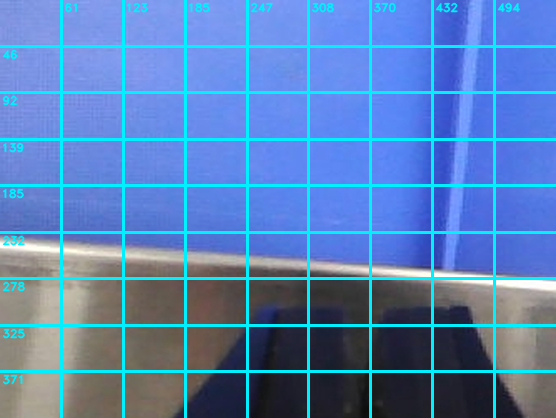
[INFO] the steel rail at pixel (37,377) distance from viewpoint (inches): 9
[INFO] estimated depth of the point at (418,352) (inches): 4
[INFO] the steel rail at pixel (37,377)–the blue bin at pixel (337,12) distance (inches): 5
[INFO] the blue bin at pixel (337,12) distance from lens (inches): 8
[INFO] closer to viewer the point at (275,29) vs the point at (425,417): point at (425,417)
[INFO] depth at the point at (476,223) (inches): 8
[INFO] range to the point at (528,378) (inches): 8
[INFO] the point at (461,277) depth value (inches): 8
